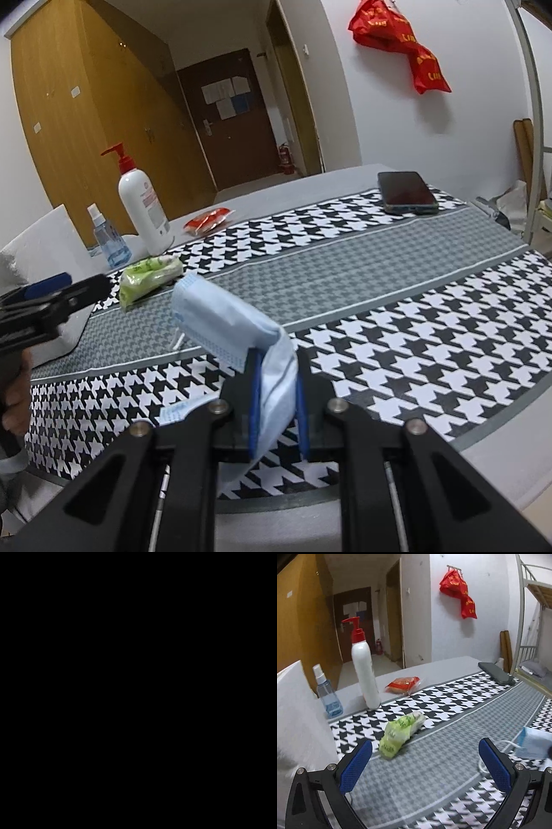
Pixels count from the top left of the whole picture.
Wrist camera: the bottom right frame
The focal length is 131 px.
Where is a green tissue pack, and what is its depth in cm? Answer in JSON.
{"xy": [401, 733], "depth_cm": 17.4}
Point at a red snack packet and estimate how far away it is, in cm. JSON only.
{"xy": [403, 685], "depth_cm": 31.3}
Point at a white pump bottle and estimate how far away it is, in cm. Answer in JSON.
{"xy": [364, 672], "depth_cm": 22.4}
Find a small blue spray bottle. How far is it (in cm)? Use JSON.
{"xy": [328, 695], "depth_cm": 23.0}
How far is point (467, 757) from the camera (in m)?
0.177
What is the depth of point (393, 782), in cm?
14.8
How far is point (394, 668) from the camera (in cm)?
244.3
